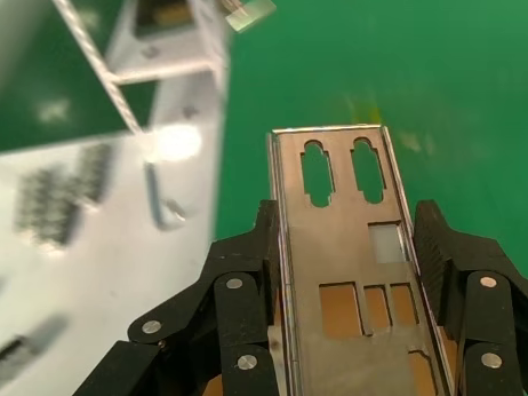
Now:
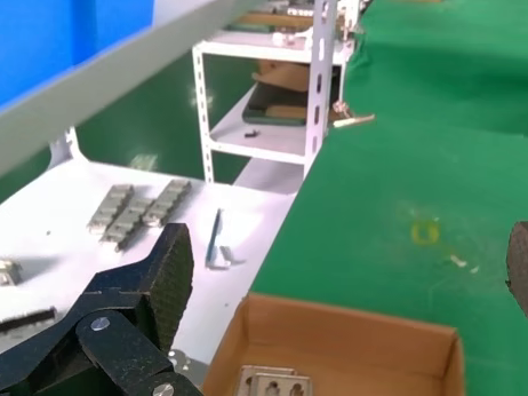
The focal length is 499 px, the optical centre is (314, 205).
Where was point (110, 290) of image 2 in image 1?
on the gripper
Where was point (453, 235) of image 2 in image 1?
[397, 115]
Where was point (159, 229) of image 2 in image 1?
[93, 207]
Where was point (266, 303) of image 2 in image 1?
hidden
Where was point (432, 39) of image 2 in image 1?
out of view
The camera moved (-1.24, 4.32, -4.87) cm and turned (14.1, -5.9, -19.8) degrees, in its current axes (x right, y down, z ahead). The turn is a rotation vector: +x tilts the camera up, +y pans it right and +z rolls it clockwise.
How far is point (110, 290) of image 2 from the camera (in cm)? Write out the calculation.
Same point in image 1: it moves with the camera, so can't triangulate
Depth ~ 12.0 cm
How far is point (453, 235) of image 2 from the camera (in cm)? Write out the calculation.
Same point in image 1: (397, 115)
Lens distortion: small
Without the rotation = (397, 115) rotated by (-14.1, 5.9, 19.8) degrees = (454, 279)
Parallax in y = 279 - 235 = 44 px
Pixels from centre = 279 - 205 = 74 px
Depth = (focal length * move down - pixels from centre * move ahead) / parallax = (499 * 4.32 - 74 * (-4.87)) / 44 = (2155.68 - (-360.38)) / 44 = 2516.06 / 44 = 57.2 cm
